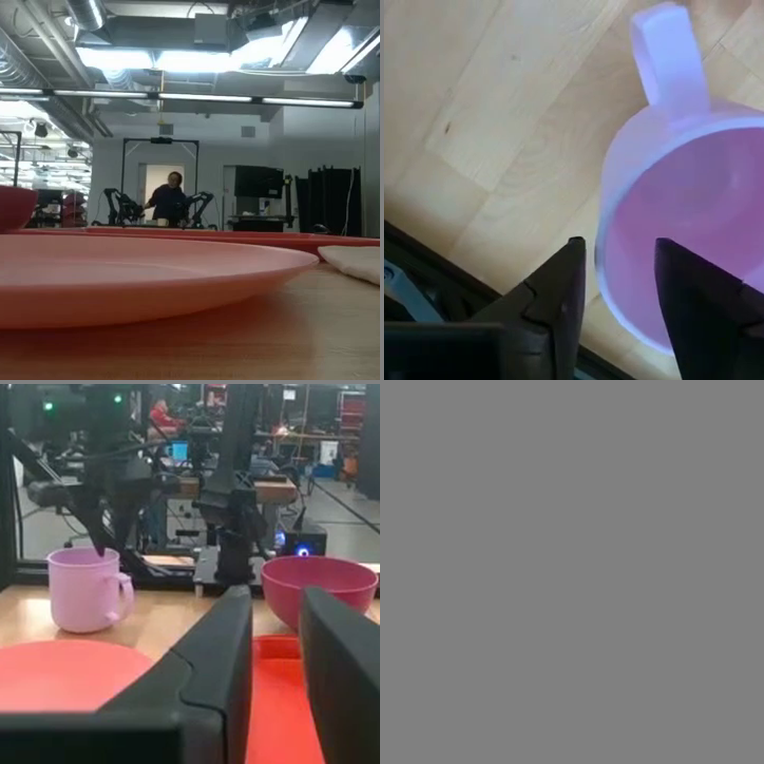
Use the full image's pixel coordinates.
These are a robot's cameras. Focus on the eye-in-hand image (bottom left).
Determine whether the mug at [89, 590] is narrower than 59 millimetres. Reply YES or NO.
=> NO
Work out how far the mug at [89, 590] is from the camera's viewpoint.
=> 61.6 centimetres
